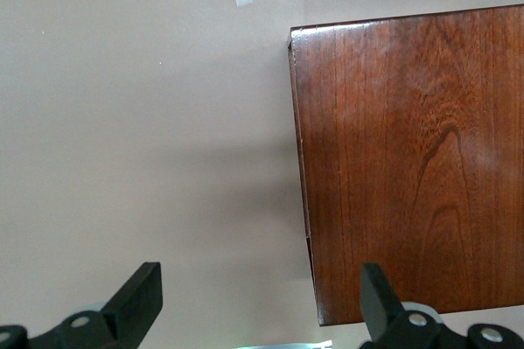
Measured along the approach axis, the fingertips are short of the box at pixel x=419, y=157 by 8 inches.
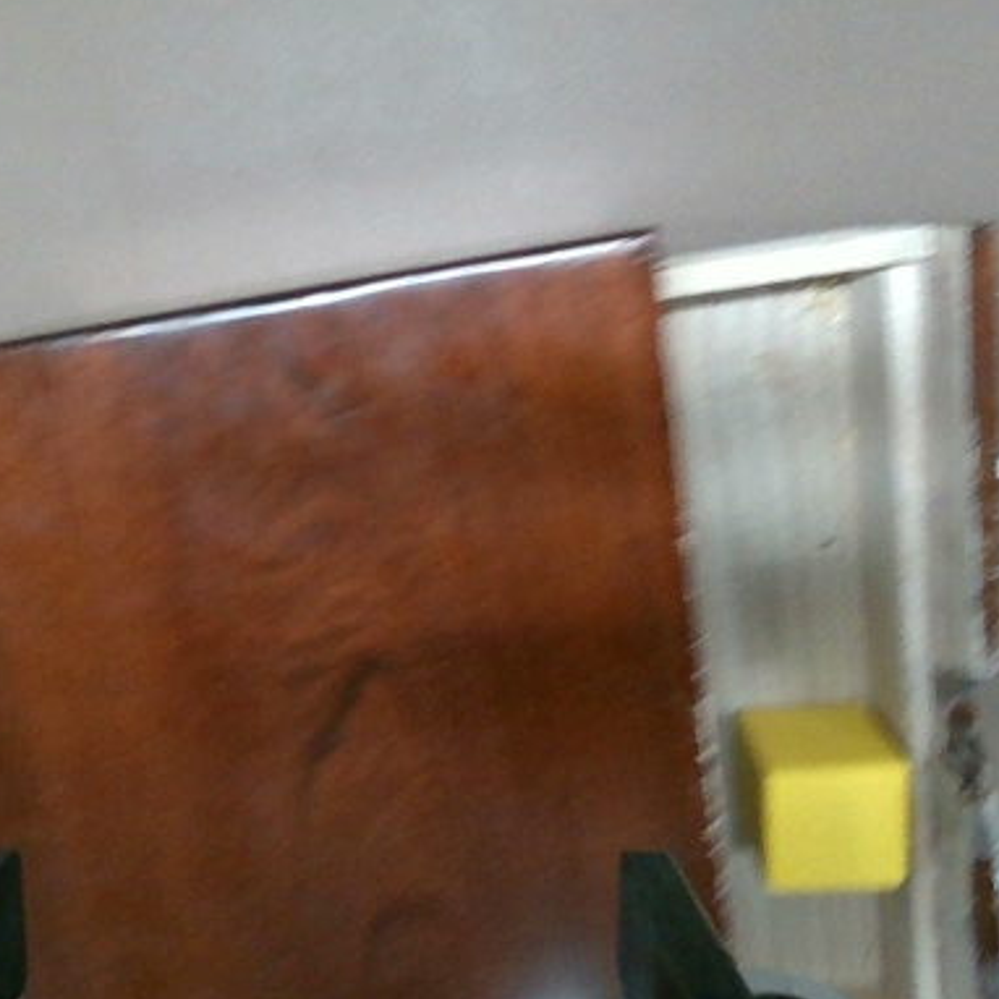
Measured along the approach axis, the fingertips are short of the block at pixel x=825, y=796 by 7 inches.
